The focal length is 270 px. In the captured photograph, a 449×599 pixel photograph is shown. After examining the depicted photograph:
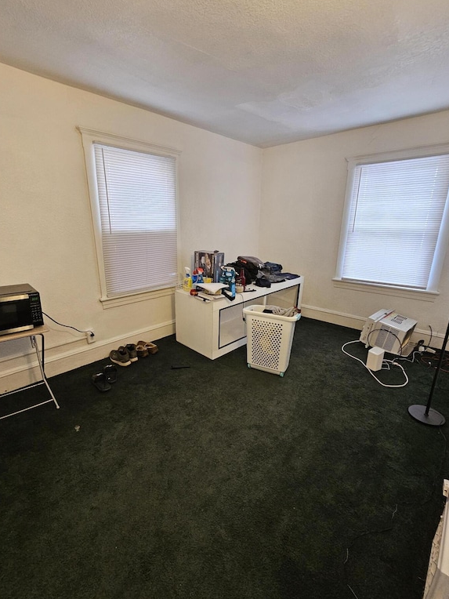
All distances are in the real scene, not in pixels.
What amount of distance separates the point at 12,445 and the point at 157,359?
4.44 feet

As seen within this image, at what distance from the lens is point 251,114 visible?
2.83 meters

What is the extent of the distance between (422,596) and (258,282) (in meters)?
2.68

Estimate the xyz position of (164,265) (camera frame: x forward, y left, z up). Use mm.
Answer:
(3195, 718, 401)

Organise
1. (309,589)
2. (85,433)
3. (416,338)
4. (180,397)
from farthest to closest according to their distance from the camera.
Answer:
1. (416,338)
2. (180,397)
3. (85,433)
4. (309,589)

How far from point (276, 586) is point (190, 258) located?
118 inches

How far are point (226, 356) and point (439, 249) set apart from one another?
255cm

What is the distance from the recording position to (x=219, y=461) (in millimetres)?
1660

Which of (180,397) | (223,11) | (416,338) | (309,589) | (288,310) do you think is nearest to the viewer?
(309,589)

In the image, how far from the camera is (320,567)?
117cm

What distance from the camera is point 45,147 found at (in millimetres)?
2153

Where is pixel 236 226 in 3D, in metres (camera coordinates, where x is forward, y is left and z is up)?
(4.08, -0.17, 1.08)

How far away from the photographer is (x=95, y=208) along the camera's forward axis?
98.3 inches

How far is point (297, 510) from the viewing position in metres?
1.40

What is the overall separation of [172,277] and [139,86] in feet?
6.03

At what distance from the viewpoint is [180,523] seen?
4.29 ft

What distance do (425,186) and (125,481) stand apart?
3813 millimetres

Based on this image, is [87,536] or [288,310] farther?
[288,310]

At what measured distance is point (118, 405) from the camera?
7.00 ft

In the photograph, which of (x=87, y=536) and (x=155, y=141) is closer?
(x=87, y=536)

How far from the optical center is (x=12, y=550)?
3.82ft

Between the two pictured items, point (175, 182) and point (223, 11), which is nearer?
point (223, 11)

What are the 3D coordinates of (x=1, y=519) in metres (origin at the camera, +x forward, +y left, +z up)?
(1.29, 1.11, -1.09)
